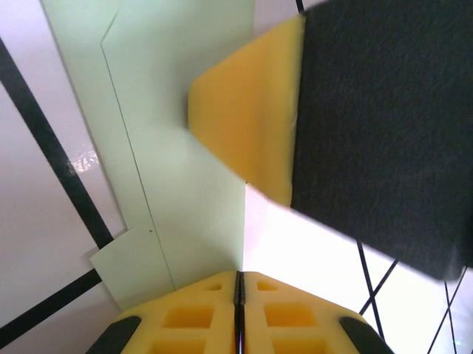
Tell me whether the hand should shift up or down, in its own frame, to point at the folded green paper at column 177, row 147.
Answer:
Up
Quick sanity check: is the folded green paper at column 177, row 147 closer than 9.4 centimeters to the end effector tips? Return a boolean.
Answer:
True
